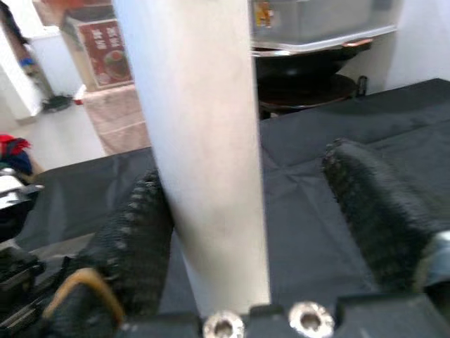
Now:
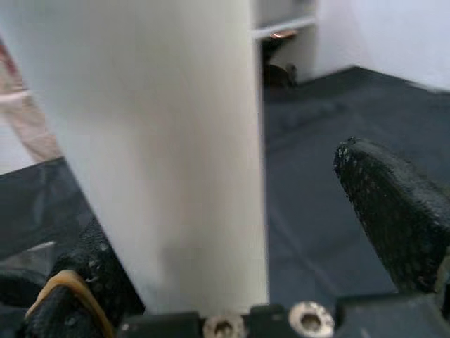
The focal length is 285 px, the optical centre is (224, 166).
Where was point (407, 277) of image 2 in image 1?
on the gripper
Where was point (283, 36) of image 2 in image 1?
[357, 44]
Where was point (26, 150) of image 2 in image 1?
[100, 143]
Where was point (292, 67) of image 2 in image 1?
[364, 78]
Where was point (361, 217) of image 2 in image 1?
on the gripper
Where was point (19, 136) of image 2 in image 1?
[96, 130]
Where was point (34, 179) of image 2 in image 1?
[108, 168]
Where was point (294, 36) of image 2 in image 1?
[370, 45]
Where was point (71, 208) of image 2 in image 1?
hidden
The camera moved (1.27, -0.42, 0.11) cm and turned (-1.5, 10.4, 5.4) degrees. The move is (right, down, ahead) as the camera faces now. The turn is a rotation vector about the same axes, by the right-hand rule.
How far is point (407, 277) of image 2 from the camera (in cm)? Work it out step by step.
In image 1: it moves with the camera, so can't triangulate
Depth by eye ≈ 6.5 cm
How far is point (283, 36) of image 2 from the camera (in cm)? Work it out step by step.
In image 1: (357, 44)
Lens distortion: small
Corrected for the turn = (357, 44) rotated by (1.5, -10.4, -5.4) degrees = (288, 34)
Parallax in x = 288 - 283 = 5 px, too small to triangulate
Depth by eye ≈ 76.5 cm
